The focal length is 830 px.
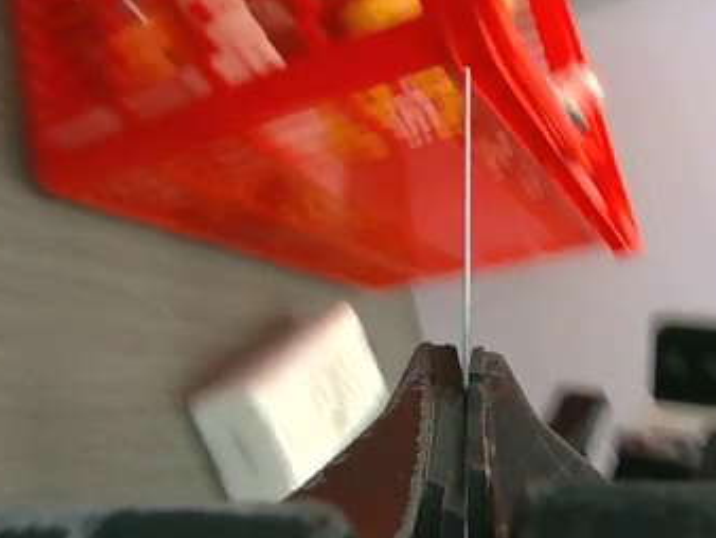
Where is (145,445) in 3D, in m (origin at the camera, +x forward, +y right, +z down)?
(0.428, -0.103, 0.087)

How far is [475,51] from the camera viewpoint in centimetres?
30.2

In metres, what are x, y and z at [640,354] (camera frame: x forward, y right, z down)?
(0.786, 0.277, 0.084)

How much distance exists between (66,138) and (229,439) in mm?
174

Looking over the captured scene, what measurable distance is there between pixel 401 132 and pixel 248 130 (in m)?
0.069

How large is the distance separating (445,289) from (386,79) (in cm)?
55.7

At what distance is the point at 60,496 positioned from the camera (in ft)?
1.217

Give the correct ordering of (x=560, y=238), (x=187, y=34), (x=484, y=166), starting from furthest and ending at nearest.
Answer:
1. (x=560, y=238)
2. (x=484, y=166)
3. (x=187, y=34)

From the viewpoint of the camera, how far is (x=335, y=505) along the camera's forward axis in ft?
0.269

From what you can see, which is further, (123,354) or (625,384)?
(625,384)

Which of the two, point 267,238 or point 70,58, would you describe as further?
point 267,238

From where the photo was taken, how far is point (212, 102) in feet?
1.202

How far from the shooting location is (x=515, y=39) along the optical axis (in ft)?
1.016

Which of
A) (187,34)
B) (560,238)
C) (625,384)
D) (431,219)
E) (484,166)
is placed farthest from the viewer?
(625,384)

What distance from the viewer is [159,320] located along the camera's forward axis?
47.1 cm

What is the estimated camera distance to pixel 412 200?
0.484 metres

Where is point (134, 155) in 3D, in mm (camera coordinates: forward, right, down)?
(387, -98, -50)

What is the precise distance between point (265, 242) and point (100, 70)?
16.6cm

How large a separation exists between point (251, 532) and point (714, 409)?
1.186 feet

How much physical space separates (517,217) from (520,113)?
0.649 ft

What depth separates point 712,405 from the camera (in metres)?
0.353

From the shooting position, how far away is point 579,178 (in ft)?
1.484

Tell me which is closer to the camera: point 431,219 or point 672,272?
point 431,219
